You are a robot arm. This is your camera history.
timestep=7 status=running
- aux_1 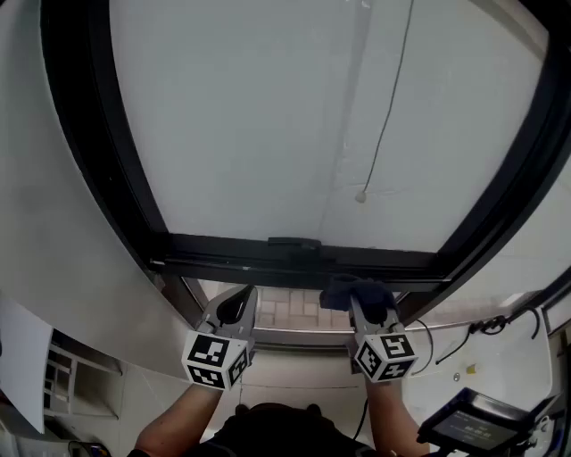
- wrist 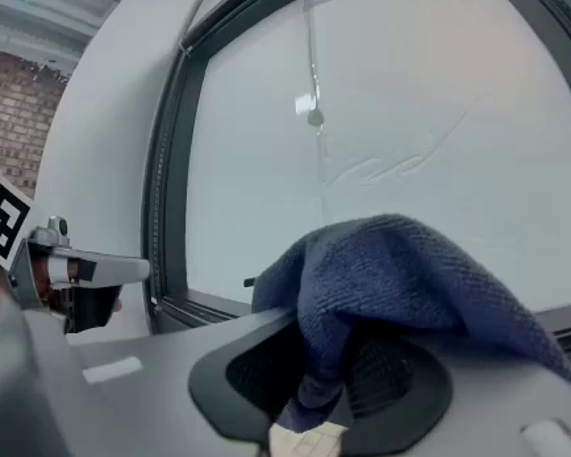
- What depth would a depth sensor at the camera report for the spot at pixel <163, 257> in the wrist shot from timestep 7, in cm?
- about 46.7 centimeters
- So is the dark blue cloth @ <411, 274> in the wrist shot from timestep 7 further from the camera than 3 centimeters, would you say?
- yes
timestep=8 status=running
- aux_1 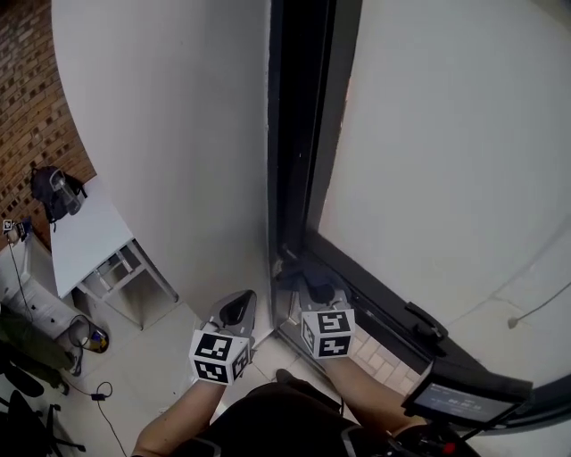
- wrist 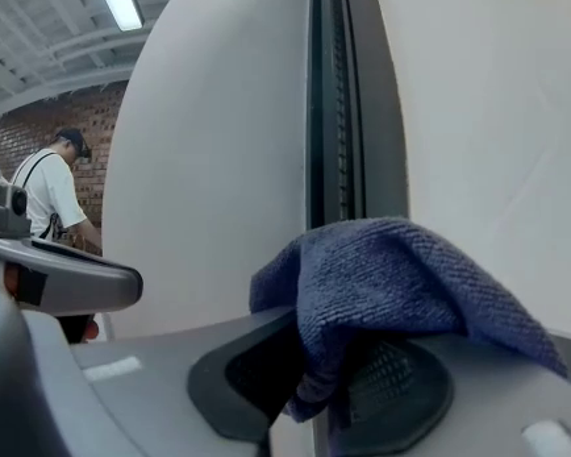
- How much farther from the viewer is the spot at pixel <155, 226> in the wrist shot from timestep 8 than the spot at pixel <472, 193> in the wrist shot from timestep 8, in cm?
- about 14.5 centimeters
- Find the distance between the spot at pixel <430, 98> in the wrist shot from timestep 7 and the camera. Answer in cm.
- about 18.7 centimeters
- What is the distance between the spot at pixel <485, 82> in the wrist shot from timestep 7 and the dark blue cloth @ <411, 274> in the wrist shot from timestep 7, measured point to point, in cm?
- about 30.7 centimeters
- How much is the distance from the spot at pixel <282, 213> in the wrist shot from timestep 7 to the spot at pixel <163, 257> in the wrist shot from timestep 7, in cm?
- about 33.9 centimeters
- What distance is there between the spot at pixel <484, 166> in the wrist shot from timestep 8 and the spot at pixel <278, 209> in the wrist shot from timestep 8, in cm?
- about 24.1 centimeters
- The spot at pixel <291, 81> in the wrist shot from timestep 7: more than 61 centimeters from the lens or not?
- no
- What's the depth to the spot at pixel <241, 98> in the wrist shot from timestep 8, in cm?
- about 27.1 centimeters
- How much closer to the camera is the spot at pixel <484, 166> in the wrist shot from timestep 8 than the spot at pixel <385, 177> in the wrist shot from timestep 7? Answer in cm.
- 13.1 centimeters
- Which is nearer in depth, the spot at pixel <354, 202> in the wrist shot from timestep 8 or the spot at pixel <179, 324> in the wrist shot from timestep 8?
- the spot at pixel <354, 202> in the wrist shot from timestep 8
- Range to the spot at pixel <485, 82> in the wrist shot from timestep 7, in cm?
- about 13.7 centimeters
